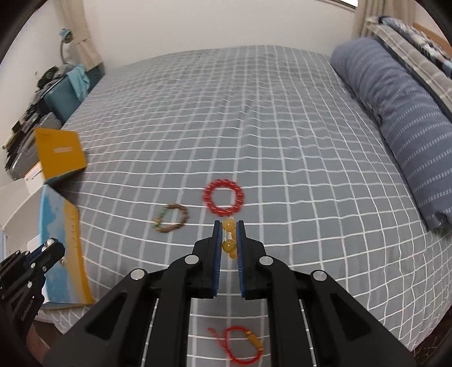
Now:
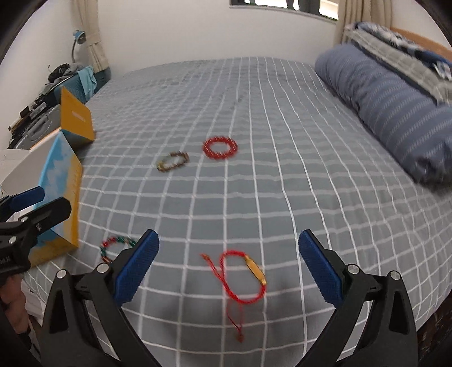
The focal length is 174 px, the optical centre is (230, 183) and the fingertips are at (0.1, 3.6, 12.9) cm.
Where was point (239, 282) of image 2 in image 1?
[240, 348]
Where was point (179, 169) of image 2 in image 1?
[178, 229]
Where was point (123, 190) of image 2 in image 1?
[123, 253]
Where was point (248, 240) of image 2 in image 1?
[250, 317]
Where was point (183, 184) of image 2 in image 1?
[185, 253]
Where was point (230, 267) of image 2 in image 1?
[233, 338]
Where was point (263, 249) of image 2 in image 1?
[263, 323]
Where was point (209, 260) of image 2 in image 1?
[215, 333]
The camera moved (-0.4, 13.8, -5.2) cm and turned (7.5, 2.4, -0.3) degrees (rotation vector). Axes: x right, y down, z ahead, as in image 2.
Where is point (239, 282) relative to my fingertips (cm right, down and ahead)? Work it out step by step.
In image 1: (240, 348)
Lens distortion: too large to triangulate
Depth ≈ 18.4 cm
Right of the camera ≈ 1.0 cm
Down from the camera ≈ 11.8 cm
From the fingertips = (right, down, depth) − fingertips = (1.0, 11.8, 18.4) − (0.1, 3.6, 12.9) = (0.9, 8.2, 5.5) cm
Is that point where the fingertips would close? no
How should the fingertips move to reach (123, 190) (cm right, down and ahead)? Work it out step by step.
In image 1: (123, 253)
Lens distortion: too large to triangulate
Depth ≈ 27.7 cm
Right of the camera ≈ -19.8 cm
Down from the camera ≈ 1.3 cm
From the fingertips = (right, down, depth) − fingertips = (-19.8, 1.3, 27.7) − (0.1, 3.6, 12.9) = (-19.9, -2.3, 14.8) cm
Is that point where the fingertips would close? no
